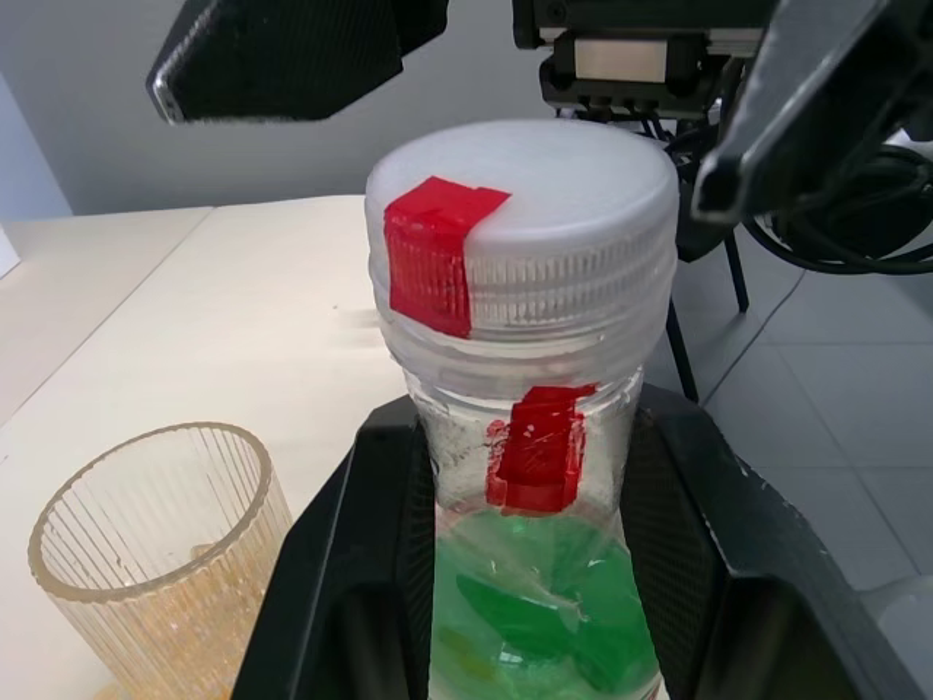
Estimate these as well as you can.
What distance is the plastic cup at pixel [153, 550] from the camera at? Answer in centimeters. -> 19.3 cm
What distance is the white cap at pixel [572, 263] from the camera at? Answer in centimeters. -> 5.6 cm
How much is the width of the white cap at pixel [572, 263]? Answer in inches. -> 1.3 in
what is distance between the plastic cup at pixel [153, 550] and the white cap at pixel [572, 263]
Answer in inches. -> 7.7 in
